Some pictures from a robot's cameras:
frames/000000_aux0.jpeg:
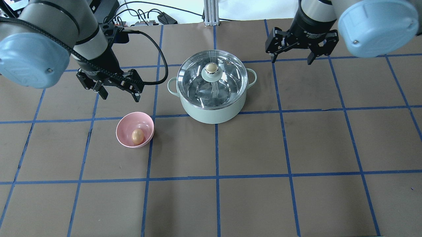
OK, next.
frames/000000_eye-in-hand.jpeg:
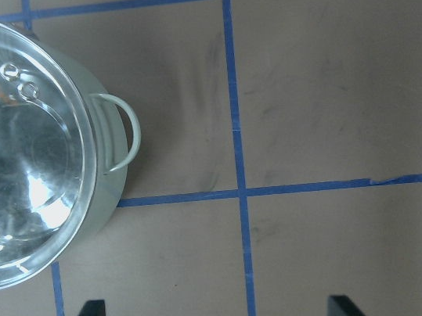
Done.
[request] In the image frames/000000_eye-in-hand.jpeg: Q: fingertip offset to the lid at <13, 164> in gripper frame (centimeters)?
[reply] Roughly 17.9 cm to the left, 4.9 cm up and 19.4 cm forward.
